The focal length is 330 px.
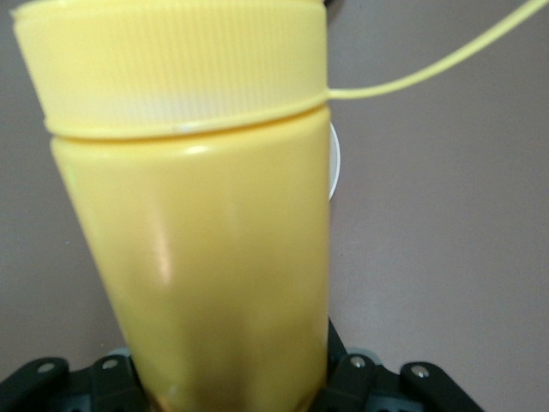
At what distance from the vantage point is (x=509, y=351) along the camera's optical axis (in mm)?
281

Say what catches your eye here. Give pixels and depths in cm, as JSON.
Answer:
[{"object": "yellow squeeze bottle", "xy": [197, 240], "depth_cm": 6.9}]

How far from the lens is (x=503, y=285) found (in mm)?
297

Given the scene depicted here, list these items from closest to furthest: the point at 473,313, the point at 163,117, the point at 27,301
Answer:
the point at 163,117 < the point at 473,313 < the point at 27,301

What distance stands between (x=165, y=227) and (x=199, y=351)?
3.7cm

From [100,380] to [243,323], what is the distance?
56 mm

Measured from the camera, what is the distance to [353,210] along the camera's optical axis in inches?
13.13

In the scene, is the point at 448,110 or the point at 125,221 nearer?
the point at 125,221

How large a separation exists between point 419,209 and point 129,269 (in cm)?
30.5

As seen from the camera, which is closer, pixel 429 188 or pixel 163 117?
pixel 163 117

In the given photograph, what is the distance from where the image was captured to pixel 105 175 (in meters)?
0.065

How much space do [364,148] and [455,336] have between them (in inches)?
7.78

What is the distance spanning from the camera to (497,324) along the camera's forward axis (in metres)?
0.288

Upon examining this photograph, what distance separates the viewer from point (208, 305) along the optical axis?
7.7 centimetres

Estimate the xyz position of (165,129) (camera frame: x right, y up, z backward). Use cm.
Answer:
(-2.1, 1.5, -6.2)

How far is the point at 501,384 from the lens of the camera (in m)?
0.274

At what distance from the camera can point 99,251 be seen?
79 millimetres

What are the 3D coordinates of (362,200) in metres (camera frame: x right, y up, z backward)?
(0.087, 0.007, -0.335)
